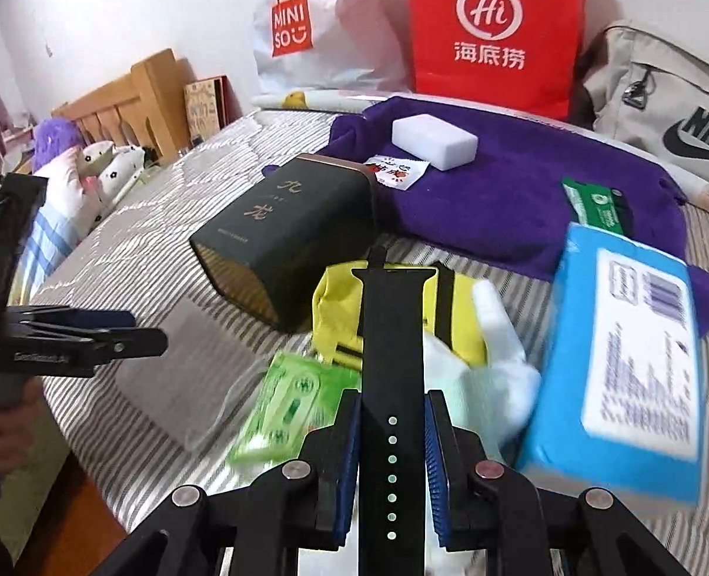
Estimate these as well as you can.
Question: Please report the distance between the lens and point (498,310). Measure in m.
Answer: Approx. 0.178 meters.

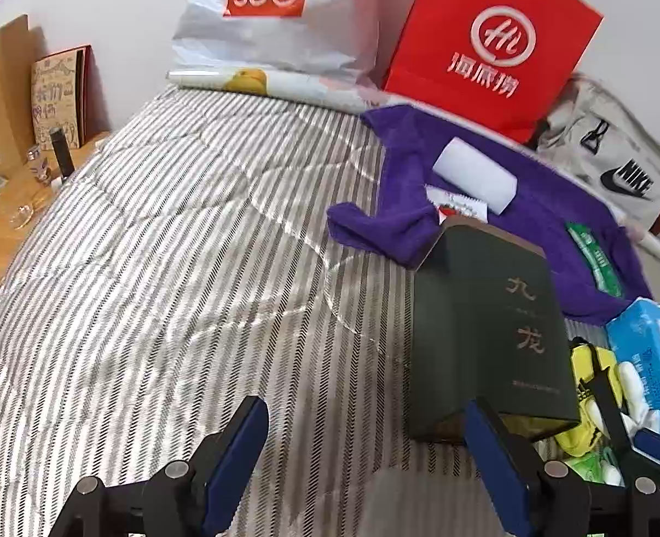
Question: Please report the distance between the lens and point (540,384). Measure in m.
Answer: Approx. 0.126 meters.

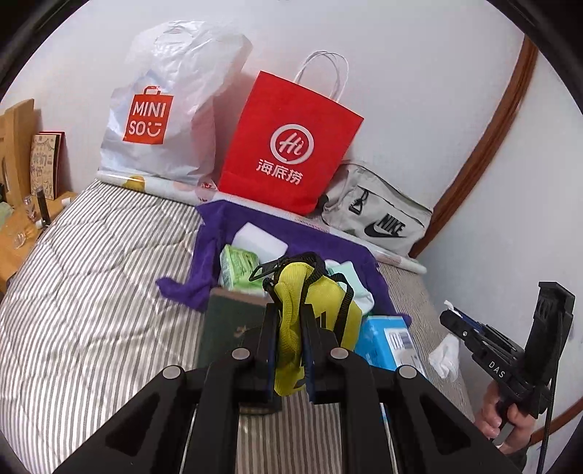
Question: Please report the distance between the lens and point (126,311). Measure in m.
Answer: Approx. 0.211 meters.

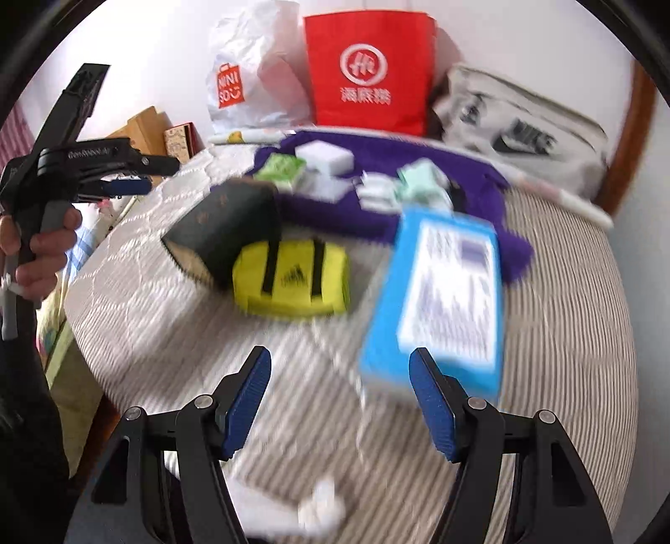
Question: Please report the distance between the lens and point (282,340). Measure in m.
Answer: Approx. 0.216 meters.

